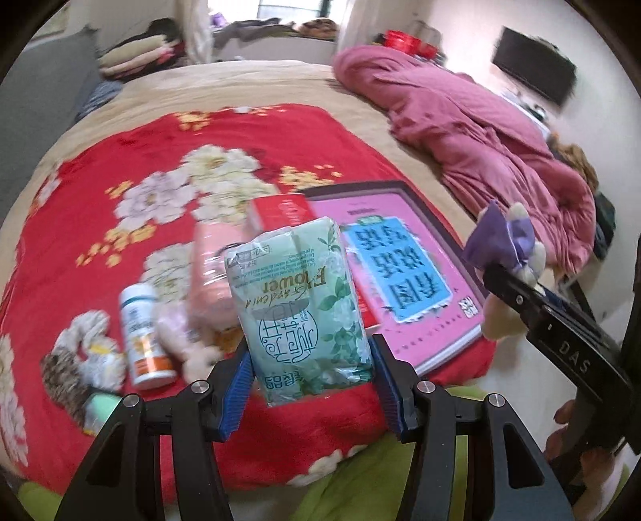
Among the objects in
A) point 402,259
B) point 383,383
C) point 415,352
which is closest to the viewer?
point 383,383

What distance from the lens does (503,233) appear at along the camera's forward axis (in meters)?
0.126

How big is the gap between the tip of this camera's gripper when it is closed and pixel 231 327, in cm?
14.0

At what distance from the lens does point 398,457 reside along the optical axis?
208mm

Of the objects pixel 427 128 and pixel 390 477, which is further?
pixel 427 128

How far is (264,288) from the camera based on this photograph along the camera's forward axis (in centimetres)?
9.7

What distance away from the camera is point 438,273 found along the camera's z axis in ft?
1.140

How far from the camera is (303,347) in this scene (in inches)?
3.74

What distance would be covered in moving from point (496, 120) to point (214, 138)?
0.844 m

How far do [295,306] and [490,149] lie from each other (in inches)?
24.87

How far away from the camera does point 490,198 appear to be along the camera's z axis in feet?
1.397

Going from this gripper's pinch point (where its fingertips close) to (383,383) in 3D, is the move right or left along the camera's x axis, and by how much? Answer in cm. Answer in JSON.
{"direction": "right", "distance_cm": 2.6}

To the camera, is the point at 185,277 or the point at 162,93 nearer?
the point at 185,277

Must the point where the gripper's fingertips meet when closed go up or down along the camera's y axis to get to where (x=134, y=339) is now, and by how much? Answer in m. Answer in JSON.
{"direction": "down", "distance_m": 0.029}

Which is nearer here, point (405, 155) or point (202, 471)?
point (202, 471)

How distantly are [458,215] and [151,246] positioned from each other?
57.1 centimetres

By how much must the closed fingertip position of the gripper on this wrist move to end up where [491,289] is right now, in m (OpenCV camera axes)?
(0.122, -0.025, 0.010)

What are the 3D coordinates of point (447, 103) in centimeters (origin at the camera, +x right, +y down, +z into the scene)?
(42.0, -54.8, 57.1)

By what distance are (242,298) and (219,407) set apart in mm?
46

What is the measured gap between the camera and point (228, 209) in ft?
1.141

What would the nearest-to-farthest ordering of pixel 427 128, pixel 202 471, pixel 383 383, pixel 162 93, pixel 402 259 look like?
1. pixel 202 471
2. pixel 383 383
3. pixel 402 259
4. pixel 427 128
5. pixel 162 93

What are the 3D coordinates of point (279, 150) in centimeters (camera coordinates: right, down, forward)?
(-7.6, -25.8, 46.6)

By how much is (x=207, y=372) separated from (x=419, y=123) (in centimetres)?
71.8

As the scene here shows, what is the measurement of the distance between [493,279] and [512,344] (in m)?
1.134

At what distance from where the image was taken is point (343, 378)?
3.79 inches

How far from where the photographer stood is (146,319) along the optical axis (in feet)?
0.672

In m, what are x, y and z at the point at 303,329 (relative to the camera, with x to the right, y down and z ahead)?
(-0.005, 0.021, 0.095)
